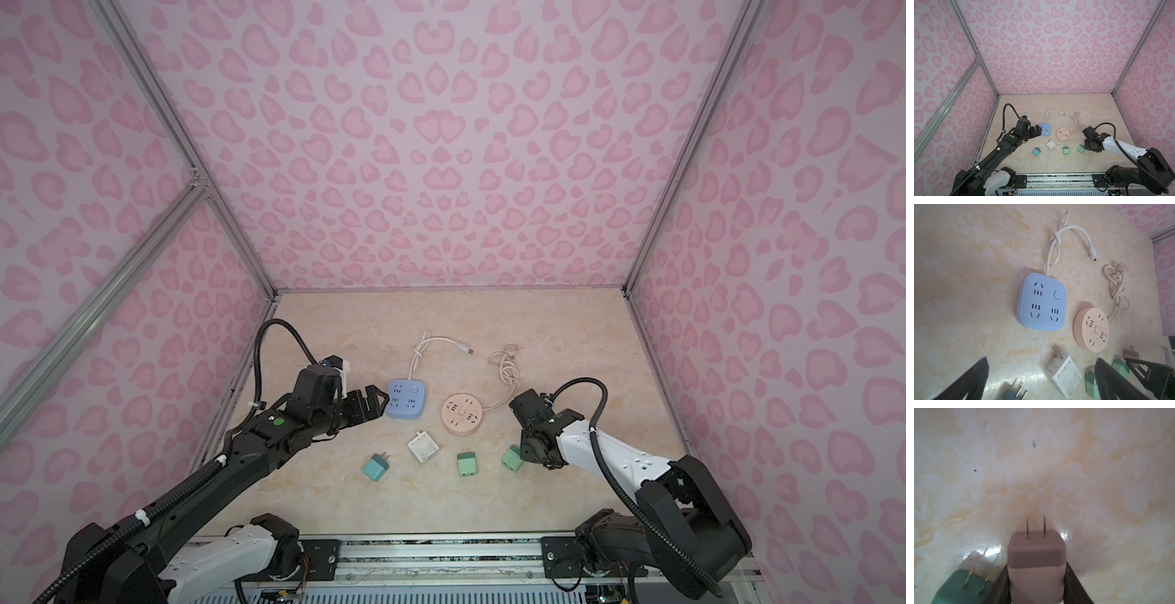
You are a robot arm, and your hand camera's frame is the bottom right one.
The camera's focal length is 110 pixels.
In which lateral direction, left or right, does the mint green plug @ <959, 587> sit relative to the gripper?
left
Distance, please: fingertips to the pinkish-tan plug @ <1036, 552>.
3.2 cm
